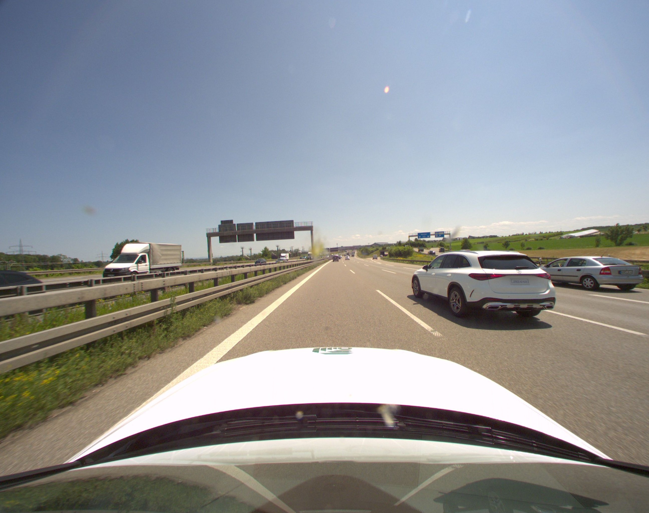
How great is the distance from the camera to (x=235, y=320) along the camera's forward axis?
5.96 meters

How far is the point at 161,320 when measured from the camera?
4.92m

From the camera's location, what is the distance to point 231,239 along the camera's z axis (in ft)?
186

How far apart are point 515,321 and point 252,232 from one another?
55077 millimetres

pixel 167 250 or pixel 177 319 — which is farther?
pixel 167 250

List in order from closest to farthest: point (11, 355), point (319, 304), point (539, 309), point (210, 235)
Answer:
point (11, 355), point (539, 309), point (319, 304), point (210, 235)

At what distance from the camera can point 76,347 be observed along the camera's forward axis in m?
3.08

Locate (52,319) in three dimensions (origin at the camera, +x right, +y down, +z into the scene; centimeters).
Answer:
(-576, 133, 505)

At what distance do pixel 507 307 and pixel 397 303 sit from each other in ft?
12.2

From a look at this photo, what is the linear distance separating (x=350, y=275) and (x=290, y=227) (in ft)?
119

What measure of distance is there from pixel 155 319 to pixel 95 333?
1.11m

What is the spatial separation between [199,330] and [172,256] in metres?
23.4

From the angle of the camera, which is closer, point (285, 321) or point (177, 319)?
point (177, 319)

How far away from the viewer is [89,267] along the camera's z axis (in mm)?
31274

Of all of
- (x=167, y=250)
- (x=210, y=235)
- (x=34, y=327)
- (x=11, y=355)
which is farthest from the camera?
(x=210, y=235)

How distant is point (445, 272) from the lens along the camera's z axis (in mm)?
6707

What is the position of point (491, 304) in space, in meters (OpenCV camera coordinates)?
(3.14, 0.94, 4.68)

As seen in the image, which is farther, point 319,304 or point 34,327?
point 319,304

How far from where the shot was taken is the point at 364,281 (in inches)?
589

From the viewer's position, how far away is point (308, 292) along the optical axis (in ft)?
34.6

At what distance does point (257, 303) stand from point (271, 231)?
4808cm

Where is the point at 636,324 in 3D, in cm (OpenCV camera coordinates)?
(659, 147, 522)

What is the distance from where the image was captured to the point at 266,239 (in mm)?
56165
